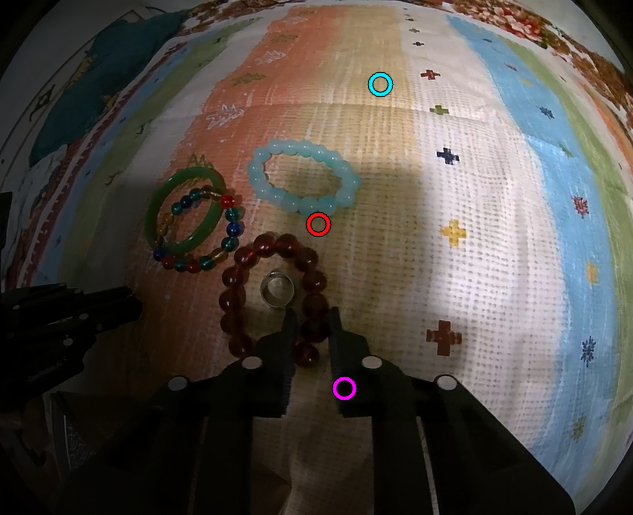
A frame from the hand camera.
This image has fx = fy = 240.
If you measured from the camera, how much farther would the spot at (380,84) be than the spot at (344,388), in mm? 101 millimetres
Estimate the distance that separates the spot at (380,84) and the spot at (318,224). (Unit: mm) 152 millimetres
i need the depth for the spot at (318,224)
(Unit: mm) 136 millimetres
